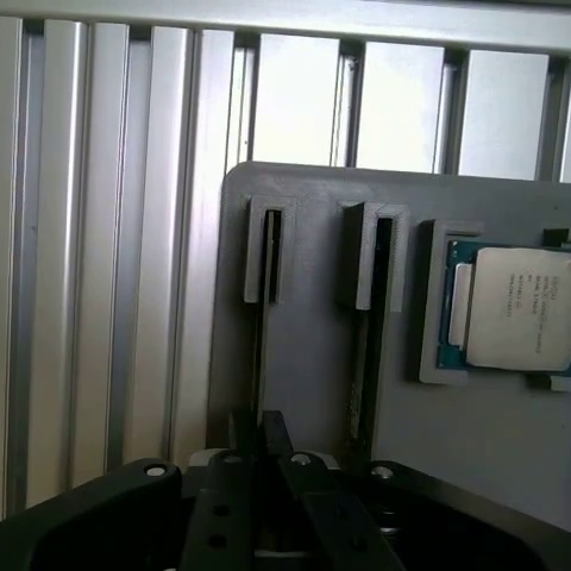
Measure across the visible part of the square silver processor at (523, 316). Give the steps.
Real span ≈ 4.2 cm
Endpoints: (518, 370), (531, 248)
Apparent span = √((531 − 518)² + (370 − 248)²) = 123 px
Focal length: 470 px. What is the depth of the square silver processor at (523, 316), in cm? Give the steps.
Depth = focal length × real span / apparent span = 470 × 4.2 / 123 = 16.0 cm
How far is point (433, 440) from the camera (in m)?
0.176
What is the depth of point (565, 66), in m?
0.179
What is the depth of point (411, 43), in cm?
17.7
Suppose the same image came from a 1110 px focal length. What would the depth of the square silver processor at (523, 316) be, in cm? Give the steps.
Depth = focal length × real span / apparent span = 1110 × 4.2 / 123 = 37.9 cm
